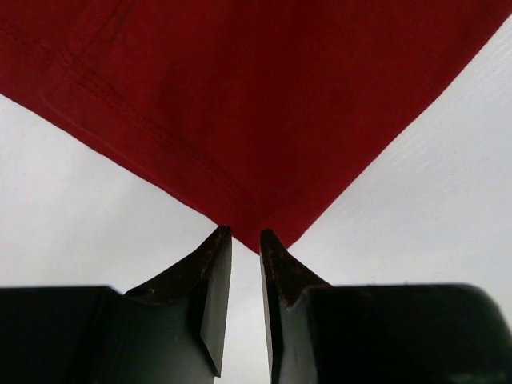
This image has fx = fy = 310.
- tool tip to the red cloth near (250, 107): 6 centimetres
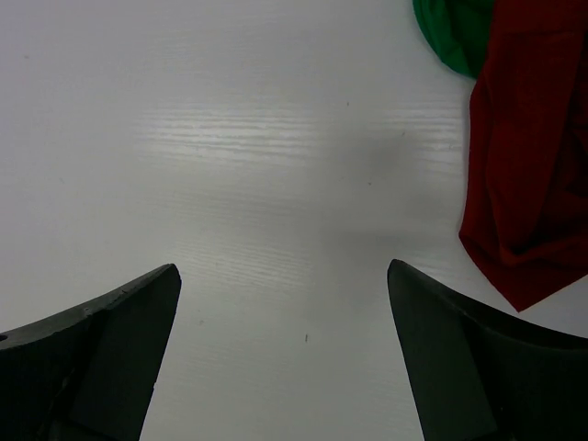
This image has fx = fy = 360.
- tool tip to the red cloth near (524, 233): 15 centimetres
